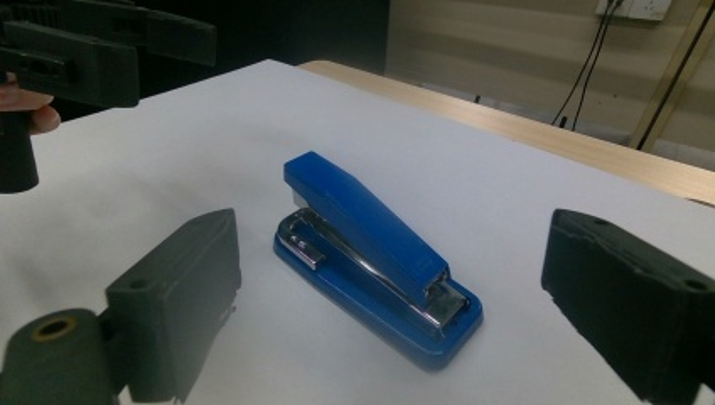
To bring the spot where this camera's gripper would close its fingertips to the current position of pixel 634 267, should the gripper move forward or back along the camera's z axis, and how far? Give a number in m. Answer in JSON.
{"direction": "back", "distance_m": 0.047}

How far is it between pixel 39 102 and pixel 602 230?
249mm

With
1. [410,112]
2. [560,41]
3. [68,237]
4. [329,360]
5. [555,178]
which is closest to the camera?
[329,360]

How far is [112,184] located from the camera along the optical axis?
0.311 m

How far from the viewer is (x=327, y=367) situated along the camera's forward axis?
0.588ft

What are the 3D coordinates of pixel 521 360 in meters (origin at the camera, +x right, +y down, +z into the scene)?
(0.081, 0.078, 0.179)

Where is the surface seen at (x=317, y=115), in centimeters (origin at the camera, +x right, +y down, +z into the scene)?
(-4.3, -9.6, 40.7)

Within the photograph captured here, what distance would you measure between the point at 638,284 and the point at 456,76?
1.555m

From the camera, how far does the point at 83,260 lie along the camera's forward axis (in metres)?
0.241

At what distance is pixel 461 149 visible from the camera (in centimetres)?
34.1

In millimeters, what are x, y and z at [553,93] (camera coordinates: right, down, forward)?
(706, -388, 1306)

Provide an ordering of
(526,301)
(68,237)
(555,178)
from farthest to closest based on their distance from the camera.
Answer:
(555,178) > (68,237) > (526,301)

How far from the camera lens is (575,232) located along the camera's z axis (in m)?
0.079

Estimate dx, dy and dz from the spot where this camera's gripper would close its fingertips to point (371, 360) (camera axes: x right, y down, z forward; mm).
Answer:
(-1, 72, 69)

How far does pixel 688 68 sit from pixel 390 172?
1.265m

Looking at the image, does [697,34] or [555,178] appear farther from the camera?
[697,34]

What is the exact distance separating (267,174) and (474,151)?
0.617 feet

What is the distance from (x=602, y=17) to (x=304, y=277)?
1343mm

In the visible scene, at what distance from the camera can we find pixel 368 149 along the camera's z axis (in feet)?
1.129

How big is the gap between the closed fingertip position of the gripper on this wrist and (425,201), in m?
0.174

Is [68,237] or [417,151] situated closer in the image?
[68,237]

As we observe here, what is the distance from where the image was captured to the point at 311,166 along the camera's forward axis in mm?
216

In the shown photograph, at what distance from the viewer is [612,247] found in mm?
71

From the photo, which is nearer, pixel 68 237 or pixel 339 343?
pixel 339 343

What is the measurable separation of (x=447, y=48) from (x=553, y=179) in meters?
1.306

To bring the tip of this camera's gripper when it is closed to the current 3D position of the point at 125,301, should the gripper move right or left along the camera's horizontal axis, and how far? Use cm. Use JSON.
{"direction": "left", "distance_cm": 4.6}

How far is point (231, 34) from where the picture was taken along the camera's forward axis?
80.3cm
